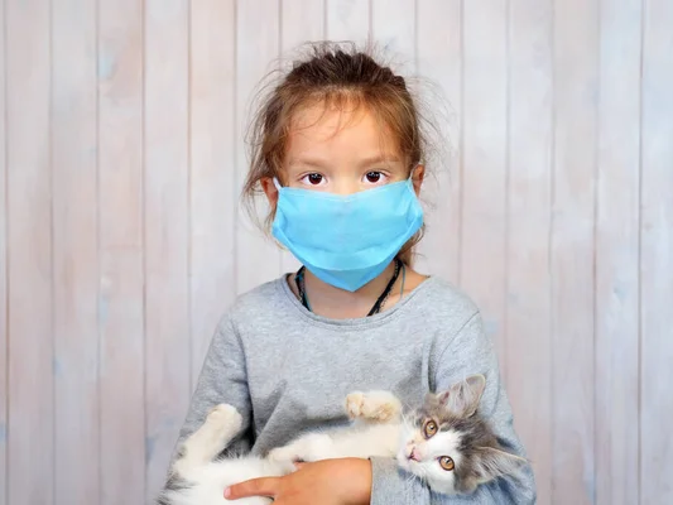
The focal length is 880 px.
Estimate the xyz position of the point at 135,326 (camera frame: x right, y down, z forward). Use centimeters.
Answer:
(-59, 22, 263)

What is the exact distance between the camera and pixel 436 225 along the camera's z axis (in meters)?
2.58

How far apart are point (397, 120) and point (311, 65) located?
0.72 ft

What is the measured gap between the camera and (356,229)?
162 cm

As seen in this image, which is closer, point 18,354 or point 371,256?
point 371,256

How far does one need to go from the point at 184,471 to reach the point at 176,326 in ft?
3.46

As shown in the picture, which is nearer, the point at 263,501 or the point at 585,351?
the point at 263,501

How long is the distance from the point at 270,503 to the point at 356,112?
2.33 feet

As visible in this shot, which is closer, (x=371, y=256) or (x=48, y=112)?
(x=371, y=256)

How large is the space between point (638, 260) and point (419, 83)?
0.82 m

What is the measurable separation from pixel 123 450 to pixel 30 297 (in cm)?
53

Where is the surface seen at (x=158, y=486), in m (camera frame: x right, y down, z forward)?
(-0.53, 0.69, 2.63)

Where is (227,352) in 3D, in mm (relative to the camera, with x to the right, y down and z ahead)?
(-216, 200, 1763)

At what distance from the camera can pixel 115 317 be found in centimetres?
263

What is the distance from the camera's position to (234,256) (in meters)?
2.61

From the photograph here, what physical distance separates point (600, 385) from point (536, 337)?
235 mm

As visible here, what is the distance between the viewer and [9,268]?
8.65ft

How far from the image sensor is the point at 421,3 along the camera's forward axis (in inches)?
101

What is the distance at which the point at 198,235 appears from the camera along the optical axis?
2.61 m

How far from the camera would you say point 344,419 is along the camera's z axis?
164 cm

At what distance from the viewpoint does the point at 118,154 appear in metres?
2.61
